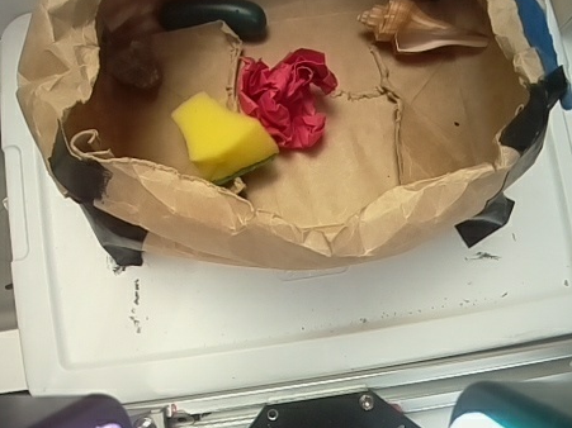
* **dist the bag at (275, 223) to the white tray at (312, 319) (meters):** 0.141
* **dist the flower at (284, 96) to the shell at (416, 29) (meters):** 0.107
* **dist the metal rail at (426, 388) to the sponge at (225, 136) (meters):** 0.206
* **the sponge_width (meters):** 0.041
* **the sponge tip-to-tip length (meters):** 0.059
